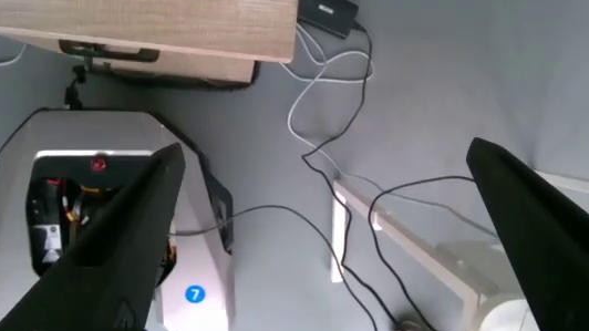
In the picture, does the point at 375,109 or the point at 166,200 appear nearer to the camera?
the point at 166,200

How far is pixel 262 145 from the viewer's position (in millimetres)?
1119

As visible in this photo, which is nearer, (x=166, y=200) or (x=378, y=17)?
(x=166, y=200)

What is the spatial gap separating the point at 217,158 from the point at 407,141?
618 millimetres

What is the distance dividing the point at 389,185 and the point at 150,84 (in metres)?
0.804

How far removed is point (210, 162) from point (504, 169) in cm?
104.6

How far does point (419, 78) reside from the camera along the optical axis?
3.818ft

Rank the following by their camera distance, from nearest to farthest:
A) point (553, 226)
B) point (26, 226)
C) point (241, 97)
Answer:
point (553, 226), point (26, 226), point (241, 97)

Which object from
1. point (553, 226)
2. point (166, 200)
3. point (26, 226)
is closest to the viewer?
point (553, 226)

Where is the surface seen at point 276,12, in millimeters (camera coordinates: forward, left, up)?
(346, 17, 145)

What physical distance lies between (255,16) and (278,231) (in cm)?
89.9

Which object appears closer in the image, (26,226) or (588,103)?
(26,226)

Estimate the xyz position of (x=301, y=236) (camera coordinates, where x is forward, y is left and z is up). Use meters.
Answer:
(1.183, -0.024, -0.233)

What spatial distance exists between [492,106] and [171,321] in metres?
1.182

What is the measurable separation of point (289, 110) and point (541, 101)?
0.889 meters

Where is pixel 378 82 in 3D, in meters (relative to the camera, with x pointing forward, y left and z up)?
(1.146, -0.265, 0.263)

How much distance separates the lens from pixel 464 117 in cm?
121.2

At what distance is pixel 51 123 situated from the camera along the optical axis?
790mm

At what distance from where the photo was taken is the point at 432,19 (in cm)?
114.4

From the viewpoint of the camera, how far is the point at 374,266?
1251mm

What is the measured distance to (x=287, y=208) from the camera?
3.804 ft

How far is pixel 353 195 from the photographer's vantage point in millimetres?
978

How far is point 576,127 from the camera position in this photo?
4.244 feet
